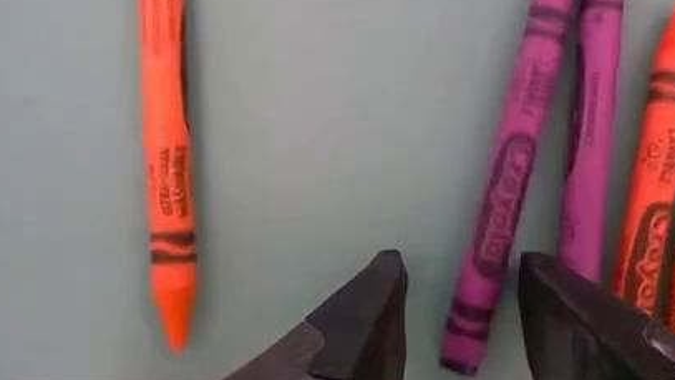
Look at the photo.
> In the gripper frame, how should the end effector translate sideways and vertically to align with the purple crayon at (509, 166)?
Right 1.0 cm, up 2.1 cm.
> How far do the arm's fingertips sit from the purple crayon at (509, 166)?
2.5 cm.
